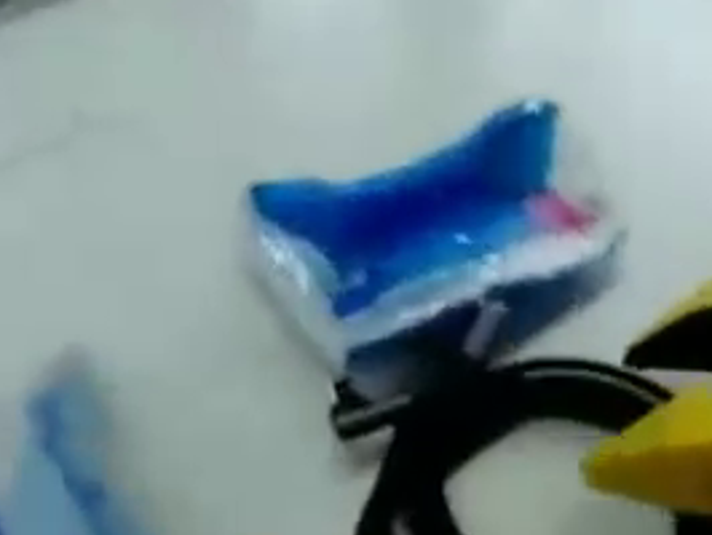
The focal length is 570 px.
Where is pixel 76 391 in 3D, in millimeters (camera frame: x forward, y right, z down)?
(165, -92, 36)

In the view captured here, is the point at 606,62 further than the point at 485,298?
Yes

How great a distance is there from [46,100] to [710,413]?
1.563 ft

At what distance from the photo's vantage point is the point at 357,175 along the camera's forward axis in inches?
10.80

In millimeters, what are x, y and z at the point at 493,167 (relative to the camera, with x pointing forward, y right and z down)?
(213, 52, -39)

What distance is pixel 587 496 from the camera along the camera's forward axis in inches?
5.51

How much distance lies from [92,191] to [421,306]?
202 millimetres

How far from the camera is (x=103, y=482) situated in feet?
0.414

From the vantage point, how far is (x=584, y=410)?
0.158m

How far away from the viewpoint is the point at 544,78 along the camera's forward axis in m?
0.389

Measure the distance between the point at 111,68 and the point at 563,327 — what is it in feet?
1.400

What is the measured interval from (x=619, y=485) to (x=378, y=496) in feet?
0.201

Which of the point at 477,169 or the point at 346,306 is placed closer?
the point at 346,306

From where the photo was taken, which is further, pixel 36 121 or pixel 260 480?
pixel 36 121

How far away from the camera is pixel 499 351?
0.180 m

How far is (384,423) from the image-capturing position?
150 mm

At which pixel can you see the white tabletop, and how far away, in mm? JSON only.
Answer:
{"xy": [129, 164], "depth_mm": 297}

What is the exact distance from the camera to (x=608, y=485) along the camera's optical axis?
0.121 meters
